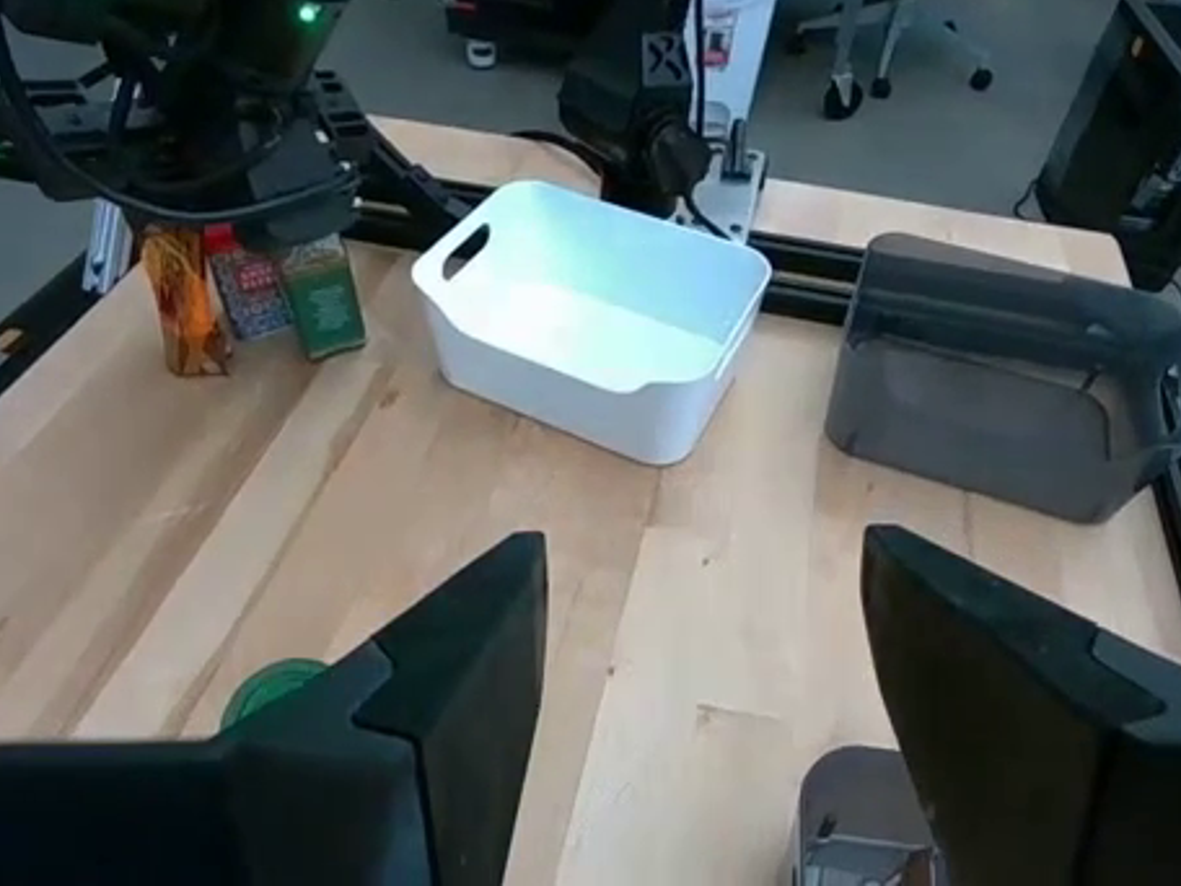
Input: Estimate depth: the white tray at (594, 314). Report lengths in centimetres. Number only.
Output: 60.6
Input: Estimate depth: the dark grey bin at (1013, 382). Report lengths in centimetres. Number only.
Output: 52.2
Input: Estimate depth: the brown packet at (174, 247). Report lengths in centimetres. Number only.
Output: 50.3
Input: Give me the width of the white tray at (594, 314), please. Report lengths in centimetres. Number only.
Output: 20.2
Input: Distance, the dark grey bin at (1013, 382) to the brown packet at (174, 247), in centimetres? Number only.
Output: 52.2
